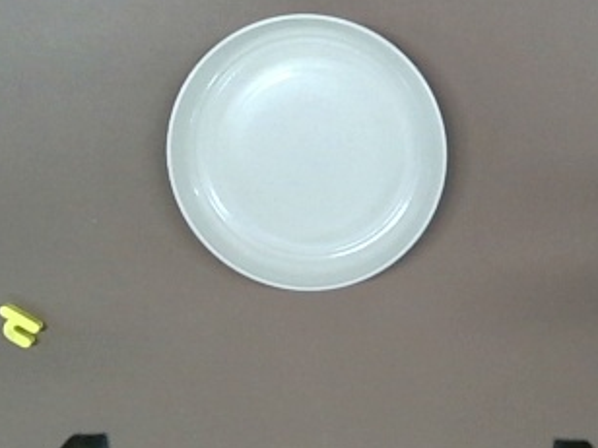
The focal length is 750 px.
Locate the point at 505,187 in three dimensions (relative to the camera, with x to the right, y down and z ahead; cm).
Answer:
(15.3, -2.7, 54.3)

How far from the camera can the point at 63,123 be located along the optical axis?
0.575 meters

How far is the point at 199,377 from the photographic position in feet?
2.005

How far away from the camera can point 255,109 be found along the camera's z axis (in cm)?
54.9

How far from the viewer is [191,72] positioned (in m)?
0.553

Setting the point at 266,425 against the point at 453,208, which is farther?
the point at 266,425

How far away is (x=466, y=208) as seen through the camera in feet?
1.806

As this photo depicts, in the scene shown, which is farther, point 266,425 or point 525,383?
point 266,425

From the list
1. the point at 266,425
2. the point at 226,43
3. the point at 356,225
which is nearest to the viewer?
the point at 226,43

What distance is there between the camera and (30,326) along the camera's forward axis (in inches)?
24.11

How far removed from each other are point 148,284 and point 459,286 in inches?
9.37

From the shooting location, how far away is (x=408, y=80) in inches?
20.27

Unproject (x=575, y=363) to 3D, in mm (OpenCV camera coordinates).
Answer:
(215, 109, 567)

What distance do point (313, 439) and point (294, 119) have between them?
256 mm

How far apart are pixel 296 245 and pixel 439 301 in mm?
117

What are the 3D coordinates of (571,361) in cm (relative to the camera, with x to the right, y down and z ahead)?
(21.1, 10.7, 56.7)

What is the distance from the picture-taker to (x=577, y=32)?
510 mm

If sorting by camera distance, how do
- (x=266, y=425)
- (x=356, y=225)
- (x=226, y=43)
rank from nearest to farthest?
(x=226, y=43) < (x=356, y=225) < (x=266, y=425)

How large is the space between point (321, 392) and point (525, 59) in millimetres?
300

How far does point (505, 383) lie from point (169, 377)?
26.4cm

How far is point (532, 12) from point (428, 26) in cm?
7.5

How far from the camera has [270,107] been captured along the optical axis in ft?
1.796
